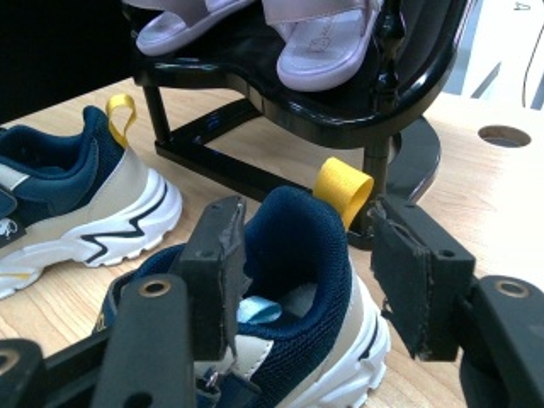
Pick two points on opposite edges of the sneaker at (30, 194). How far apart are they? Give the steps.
Actual size: about 10.1 cm
Endpoints: (10, 127), (52, 262)
Apparent size = sqrt((52 - 10)^2 + (262 - 127)^2) = 141 px
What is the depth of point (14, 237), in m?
0.24
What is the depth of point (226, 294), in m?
0.07
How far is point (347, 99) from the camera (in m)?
0.22
